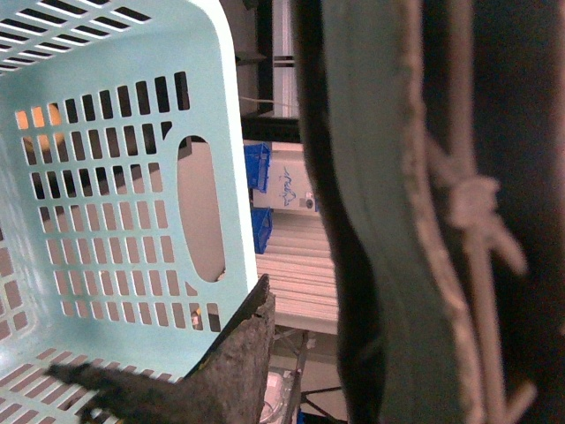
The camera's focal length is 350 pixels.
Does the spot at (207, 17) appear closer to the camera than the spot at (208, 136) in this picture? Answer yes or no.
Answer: Yes.
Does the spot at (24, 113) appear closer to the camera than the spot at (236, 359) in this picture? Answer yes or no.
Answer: No.
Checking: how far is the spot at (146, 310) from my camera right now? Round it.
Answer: It's about 32 cm away.
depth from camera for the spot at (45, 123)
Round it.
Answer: It's roughly 28 cm from the lens.
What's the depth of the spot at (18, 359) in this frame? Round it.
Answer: About 29 cm.
